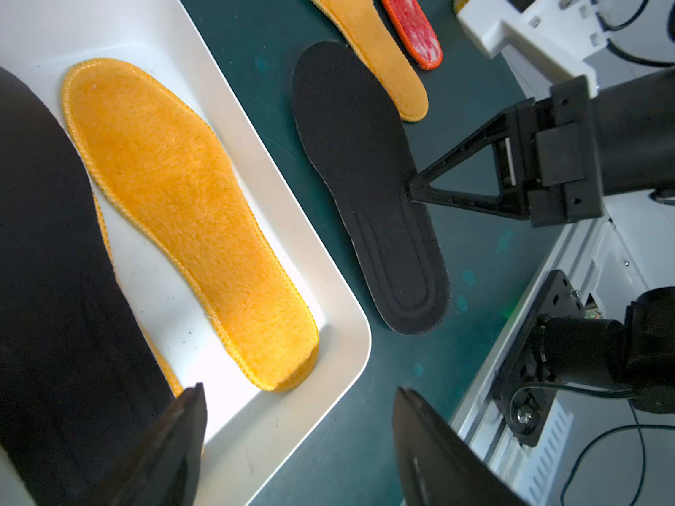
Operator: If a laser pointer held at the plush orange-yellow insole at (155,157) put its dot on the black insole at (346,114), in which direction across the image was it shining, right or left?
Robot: Right.
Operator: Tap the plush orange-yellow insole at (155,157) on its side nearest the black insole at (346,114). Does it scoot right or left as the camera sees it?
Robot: Left.
